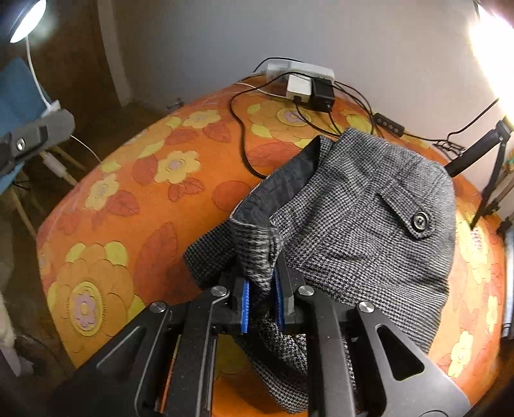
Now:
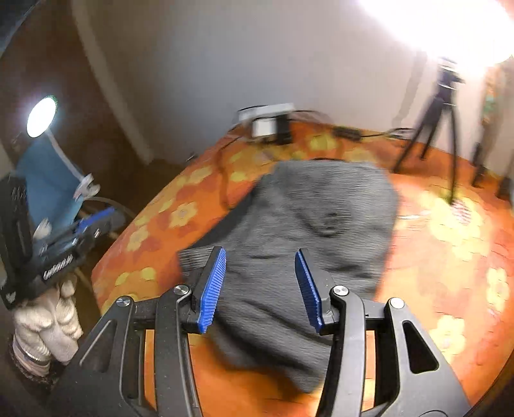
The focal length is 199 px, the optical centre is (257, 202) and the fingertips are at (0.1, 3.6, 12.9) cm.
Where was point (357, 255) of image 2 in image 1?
[438, 267]
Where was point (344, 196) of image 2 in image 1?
[429, 195]
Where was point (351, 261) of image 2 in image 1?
[434, 273]
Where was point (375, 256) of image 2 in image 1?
[449, 269]
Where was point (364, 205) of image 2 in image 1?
[444, 211]
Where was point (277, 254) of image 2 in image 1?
[364, 255]
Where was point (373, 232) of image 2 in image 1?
[449, 242]
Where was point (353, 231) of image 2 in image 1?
[437, 238]
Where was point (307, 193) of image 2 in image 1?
[390, 179]
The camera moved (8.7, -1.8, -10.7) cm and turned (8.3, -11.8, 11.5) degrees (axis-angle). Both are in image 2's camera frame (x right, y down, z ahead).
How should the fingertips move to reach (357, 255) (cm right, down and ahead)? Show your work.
In image 1: (438, 267)
Lens distortion: too large to triangulate
Estimated depth ≈ 18.0 cm
Right of the camera ≈ 10.2 cm
Down from the camera ≈ 5.4 cm
From the fingertips = (right, down, depth) - fingertips = (10.2, 5.4, 18.0) - (0.1, 3.6, 12.9) = (10.1, 1.8, 5.1) cm
If I closed now, would that point be between the fingertips? no
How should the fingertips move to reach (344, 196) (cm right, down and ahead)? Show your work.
In image 1: (429, 195)
Lens distortion: too large to triangulate
Estimated depth ≈ 20.9 cm
Right of the camera ≈ 9.7 cm
Down from the camera ≈ -0.8 cm
From the fingertips = (right, down, depth) - fingertips = (9.7, -0.8, 20.9) - (0.1, 3.6, 12.9) = (9.6, -4.4, 8.0) cm
If I closed now, would that point be between the fingertips? no
